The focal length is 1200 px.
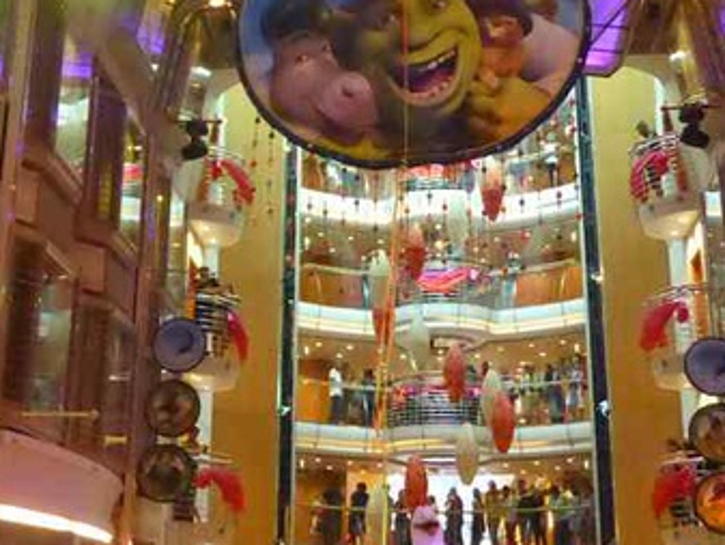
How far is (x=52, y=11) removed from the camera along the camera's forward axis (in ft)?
42.9

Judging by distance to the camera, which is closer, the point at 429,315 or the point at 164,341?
the point at 164,341

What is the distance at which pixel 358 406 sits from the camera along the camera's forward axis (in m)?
27.8

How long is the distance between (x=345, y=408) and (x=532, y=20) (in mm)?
19601

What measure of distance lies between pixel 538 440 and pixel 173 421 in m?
11.4

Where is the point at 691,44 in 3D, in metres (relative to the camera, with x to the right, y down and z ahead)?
(5.22, -3.64, 19.34)

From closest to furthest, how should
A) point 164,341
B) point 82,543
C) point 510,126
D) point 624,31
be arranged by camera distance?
point 510,126 < point 82,543 < point 164,341 < point 624,31

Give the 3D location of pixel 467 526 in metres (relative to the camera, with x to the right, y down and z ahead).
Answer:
(2.25, 5.49, 26.55)

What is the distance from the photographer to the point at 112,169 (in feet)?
50.6

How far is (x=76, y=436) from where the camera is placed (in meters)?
14.2

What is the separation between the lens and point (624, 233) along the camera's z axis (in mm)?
25449

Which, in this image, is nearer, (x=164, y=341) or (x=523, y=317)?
(x=164, y=341)

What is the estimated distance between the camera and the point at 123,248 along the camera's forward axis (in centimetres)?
1598

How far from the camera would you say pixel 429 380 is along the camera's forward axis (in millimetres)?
25577

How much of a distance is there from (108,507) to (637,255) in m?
13.6

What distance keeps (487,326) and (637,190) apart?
8.07m

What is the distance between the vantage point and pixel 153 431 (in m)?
17.4

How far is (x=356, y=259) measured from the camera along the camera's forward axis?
29.9m

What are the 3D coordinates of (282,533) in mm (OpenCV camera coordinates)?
(-1602, 5149, 24029)

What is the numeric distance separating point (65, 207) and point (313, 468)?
15168mm

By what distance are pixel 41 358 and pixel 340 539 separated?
1414 cm

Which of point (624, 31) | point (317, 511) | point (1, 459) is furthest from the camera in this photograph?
point (317, 511)

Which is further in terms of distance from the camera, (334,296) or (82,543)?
(334,296)
